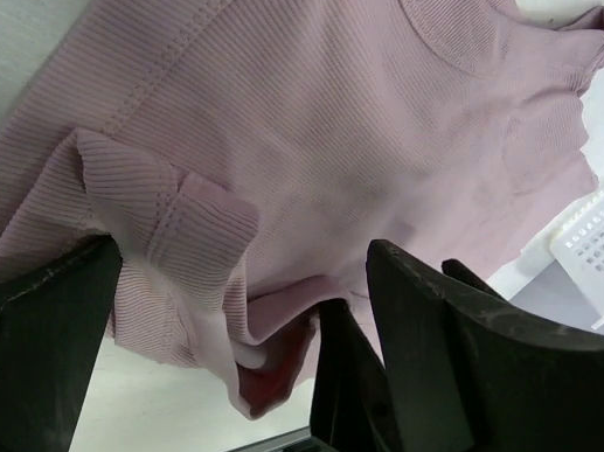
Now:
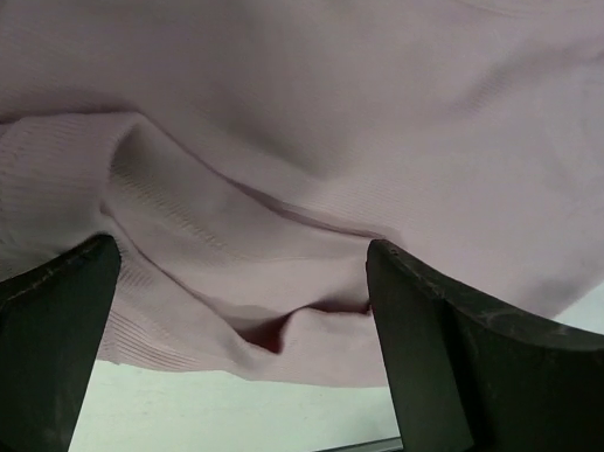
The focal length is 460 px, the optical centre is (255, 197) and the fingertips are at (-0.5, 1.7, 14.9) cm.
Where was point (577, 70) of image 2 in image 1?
[508, 113]
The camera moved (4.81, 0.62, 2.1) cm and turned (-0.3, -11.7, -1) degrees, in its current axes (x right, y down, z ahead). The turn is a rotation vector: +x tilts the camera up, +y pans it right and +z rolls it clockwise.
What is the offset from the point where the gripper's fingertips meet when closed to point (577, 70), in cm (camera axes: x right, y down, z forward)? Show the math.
Match in image 1: (508, 113)
Lens distortion: small
Without the rotation = (508, 113) rotated by (0.3, 11.7, 1) degrees = (650, 103)
Parallax in x = 650 − 577 = 73 px
Pixels from centre = 650 − 255 = 395 px
Depth = (focal length × move right − pixels from centre × move ahead) ÷ parallax = (460 × 4.81 − 395 × 2.1) ÷ 73 = (2212.6 − 829.5) ÷ 73 = 1383.1 ÷ 73 = 18.9 cm
Right of the camera ≈ 13.4 cm
Down from the camera ≈ -5.3 cm
From the fingertips = (right, down, depth) − fingertips = (13.4, -5.3, 18.9) − (-0.5, 1.7, 14.9) = (13.9, -7.0, 4.0) cm
Between the fingers? no
